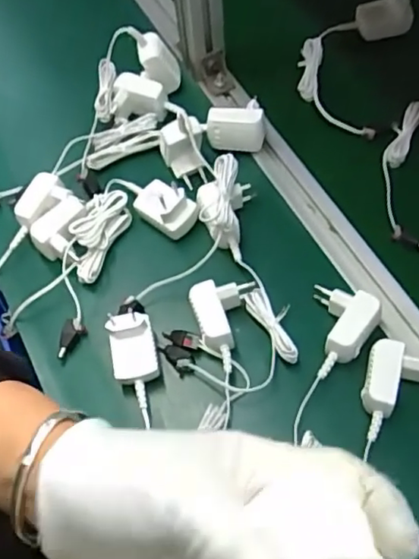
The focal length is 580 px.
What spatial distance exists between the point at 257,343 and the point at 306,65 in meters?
0.35

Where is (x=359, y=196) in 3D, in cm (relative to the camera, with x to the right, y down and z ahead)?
(15.6, -8.6, 61.4)

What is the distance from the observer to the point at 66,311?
558 mm

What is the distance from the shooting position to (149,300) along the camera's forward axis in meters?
0.55

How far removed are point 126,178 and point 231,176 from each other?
0.12m

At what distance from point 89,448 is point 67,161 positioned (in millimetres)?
476

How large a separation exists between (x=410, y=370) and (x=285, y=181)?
0.25 m

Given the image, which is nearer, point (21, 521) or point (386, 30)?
point (21, 521)

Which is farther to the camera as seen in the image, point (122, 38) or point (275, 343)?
point (122, 38)

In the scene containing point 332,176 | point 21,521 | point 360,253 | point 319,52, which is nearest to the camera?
point 21,521

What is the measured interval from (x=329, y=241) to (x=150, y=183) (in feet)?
0.63

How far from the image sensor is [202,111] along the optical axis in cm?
63.8

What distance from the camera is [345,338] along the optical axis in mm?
489

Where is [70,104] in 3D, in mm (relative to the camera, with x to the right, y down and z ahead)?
(-262, -328, 1120)

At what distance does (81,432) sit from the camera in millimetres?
231

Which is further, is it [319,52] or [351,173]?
[319,52]

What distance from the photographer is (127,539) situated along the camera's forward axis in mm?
197

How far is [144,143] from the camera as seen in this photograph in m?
0.65

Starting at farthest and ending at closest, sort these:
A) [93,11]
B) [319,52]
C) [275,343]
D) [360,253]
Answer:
[93,11] > [319,52] > [360,253] > [275,343]

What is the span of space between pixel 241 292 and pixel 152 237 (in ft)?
0.41

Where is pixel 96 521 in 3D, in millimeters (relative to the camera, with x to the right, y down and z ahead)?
(-40, 85, 197)

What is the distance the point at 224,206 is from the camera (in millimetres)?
544

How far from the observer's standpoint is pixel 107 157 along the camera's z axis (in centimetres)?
64.5
